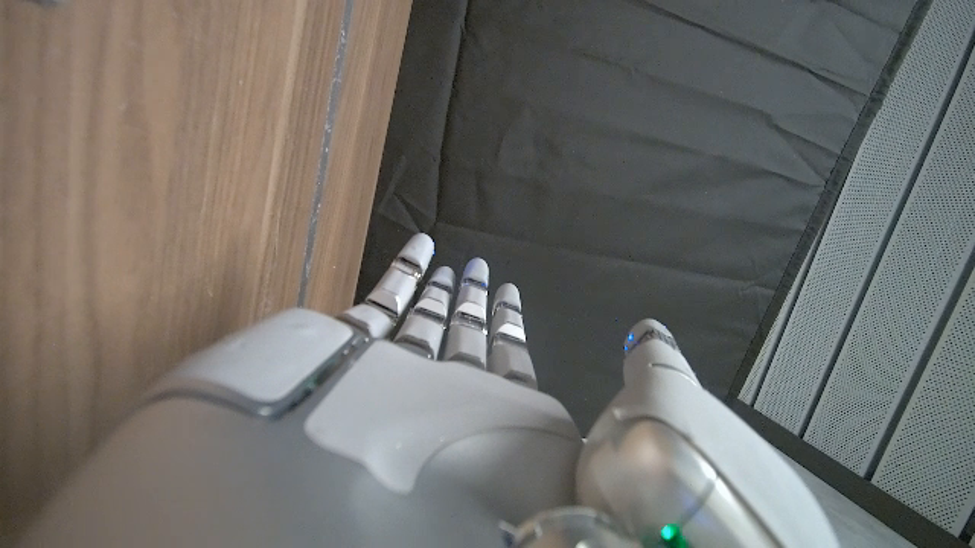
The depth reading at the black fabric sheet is 584 mm.
